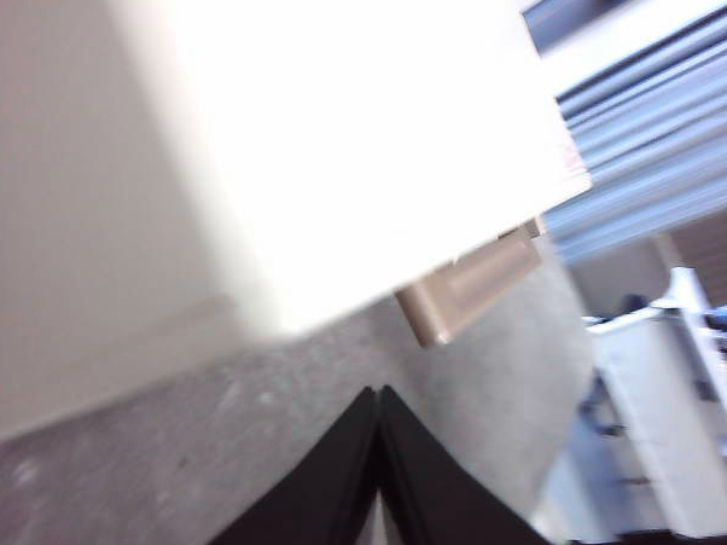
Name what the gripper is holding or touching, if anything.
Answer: Nothing visible
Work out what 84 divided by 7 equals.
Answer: 12
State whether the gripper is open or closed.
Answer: It looks closed
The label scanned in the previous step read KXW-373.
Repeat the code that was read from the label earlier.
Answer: KXW-373
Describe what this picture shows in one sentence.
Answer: A tilted, blurry view shows a large white box-like object with a tan handle-like bar on its edge, above a speckled grey floor, with blue-grey ridged panels and white objects in the background.
The surface at (187, 111) nearer to the lens than the beige handle at (466, 288)? (yes/no)
Answer: Yes.
